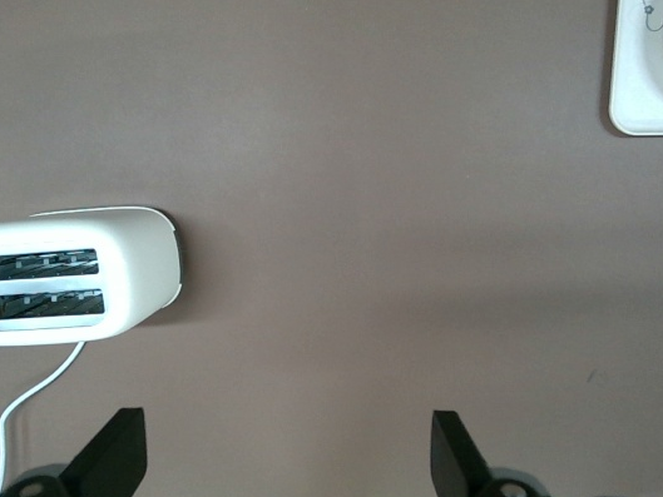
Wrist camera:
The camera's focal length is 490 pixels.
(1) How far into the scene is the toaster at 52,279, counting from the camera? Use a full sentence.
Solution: In this image, the depth of the toaster at 52,279 is roughly 501 mm.
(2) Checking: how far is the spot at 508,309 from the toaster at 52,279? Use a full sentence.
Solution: The direct distance between the spot at 508,309 and the toaster at 52,279 works out to 545 mm.
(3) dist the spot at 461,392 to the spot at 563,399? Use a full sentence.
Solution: The distance separating the spot at 461,392 and the spot at 563,399 is roughly 136 mm.
